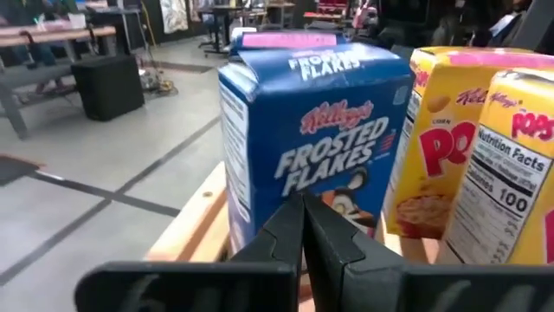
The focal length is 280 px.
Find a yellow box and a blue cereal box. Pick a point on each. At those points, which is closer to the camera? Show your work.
Yellow box: at (454, 70), depth ≈ 14.6 cm
Blue cereal box: at (314, 100), depth ≈ 9.6 cm
Depths: 9.6 < 14.6
Closer to the camera: blue cereal box
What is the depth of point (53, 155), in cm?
227.0
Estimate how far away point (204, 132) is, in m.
2.709
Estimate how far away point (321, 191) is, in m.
0.116
